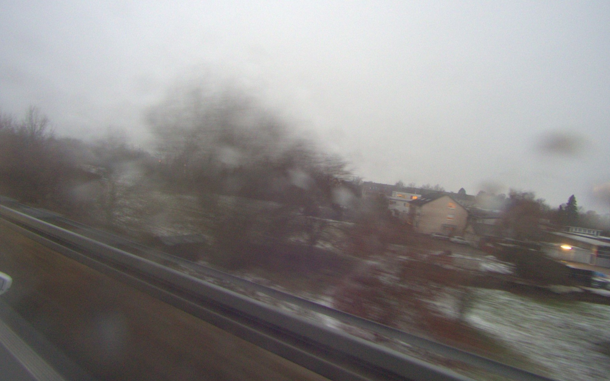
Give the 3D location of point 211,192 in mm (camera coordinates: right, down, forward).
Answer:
(-2896, -189, 9526)

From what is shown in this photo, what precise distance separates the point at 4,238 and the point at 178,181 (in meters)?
4.40

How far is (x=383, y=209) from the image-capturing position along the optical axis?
541 inches

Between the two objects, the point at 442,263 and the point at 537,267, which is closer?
the point at 442,263

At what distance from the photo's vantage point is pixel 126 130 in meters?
23.4

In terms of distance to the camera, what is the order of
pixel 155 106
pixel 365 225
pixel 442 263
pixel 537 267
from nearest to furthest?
pixel 155 106, pixel 442 263, pixel 365 225, pixel 537 267

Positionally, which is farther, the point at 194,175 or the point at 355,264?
the point at 355,264

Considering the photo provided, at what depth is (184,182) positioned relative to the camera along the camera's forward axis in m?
10.9

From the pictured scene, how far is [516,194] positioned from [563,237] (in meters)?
46.9

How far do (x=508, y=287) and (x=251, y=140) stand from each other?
39.7 m

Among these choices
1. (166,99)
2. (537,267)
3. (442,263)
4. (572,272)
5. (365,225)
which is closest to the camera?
(166,99)

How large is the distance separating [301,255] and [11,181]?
18925 millimetres

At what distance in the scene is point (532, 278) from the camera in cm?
3811

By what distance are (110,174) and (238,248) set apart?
1891 cm

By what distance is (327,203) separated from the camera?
11.5 meters

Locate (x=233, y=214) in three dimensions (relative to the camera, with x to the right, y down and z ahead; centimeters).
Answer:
(-247, 49, 1063)

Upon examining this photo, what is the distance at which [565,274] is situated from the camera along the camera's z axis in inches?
1537

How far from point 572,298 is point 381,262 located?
128ft

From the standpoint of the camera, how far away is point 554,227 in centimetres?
3880

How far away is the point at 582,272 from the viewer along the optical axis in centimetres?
4084

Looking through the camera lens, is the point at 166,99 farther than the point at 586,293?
No

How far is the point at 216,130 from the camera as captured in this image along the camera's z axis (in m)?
10.0

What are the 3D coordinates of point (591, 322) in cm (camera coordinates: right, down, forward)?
(2789, 1161, 3071)
